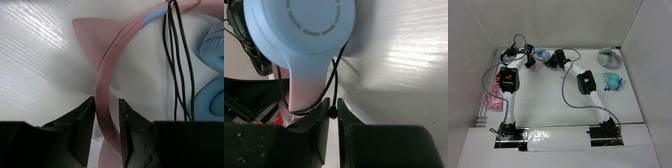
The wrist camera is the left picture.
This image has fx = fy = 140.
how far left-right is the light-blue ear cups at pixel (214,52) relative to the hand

About 11.7 cm to the right, I think.

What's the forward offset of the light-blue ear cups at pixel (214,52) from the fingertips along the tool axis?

Roughly 4.0 cm ahead of the tips.

